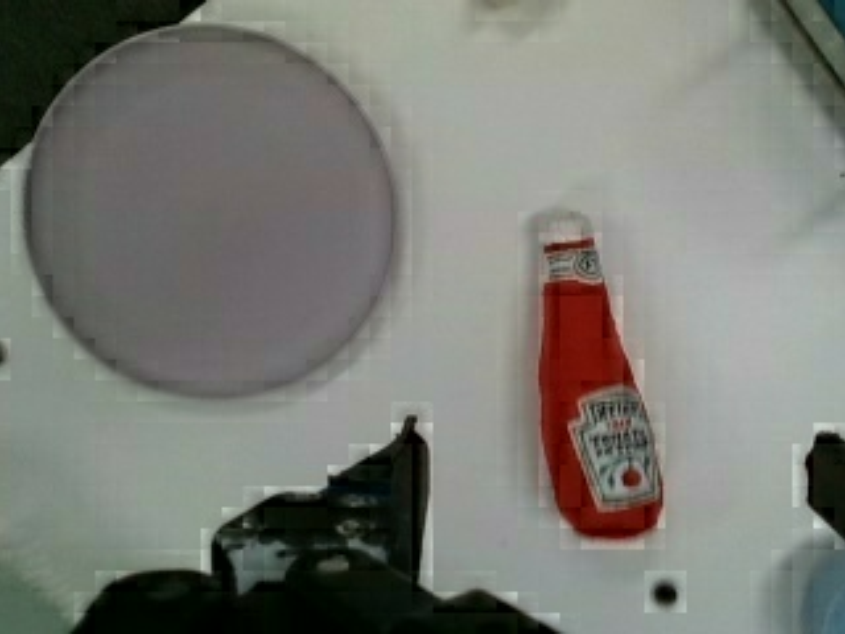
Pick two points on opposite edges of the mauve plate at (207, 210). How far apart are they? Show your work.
True size ≈ 22.6 cm
Edge pixels: (25, 210), (392, 210)
Size in the image = 392 - 25 = 367 px
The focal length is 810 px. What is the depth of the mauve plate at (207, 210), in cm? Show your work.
Distance = focal length · true size / size in the image = 810 · 22.6 / 367 = 49.9 cm
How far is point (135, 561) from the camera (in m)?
0.523
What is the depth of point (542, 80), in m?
0.530
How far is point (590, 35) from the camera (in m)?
0.530
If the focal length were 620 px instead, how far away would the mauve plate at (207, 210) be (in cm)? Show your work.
Distance = focal length · true size / size in the image = 620 · 22.6 / 367 = 38.2 cm
